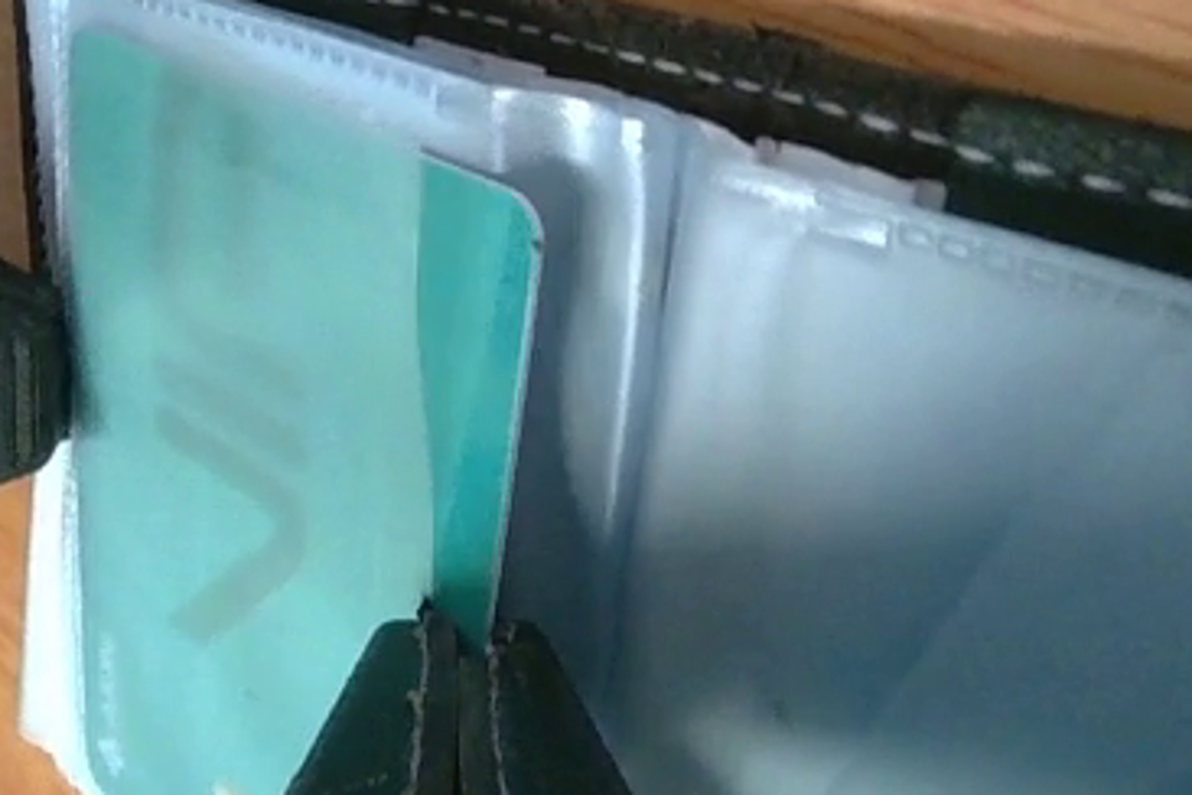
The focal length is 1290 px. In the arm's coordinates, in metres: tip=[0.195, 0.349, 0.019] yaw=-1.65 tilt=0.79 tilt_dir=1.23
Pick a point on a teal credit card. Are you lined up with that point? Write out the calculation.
Teal credit card: pixel (304, 294)
Spot straight below the gripper: (547, 634)
Offset right in the picture ≈ -0.017 m
Offset up in the picture ≈ 0.027 m
Picture right, in the arm's axes = (cos(yaw), sin(yaw)) = (cos(-1.65), sin(-1.65)) = (-0.079, -0.997)
Picture up, in the arm's axes = (-sin(yaw), cos(yaw)) = (0.997, -0.079)
Move = offset right × picture right + offset up × picture up = -0.017 × (-0.079, -0.997) + 0.027 × (0.997, -0.079) = (0.028, 0.015) m
Goal = tip + move = (0.195, 0.349) + (0.028, 0.015) = (0.223, 0.364) m
Distance to move = √(0.028² + 0.015²) = 0.032 m
Lined up (within 0.02 m)? 0.032 ≥ 0.02, so no
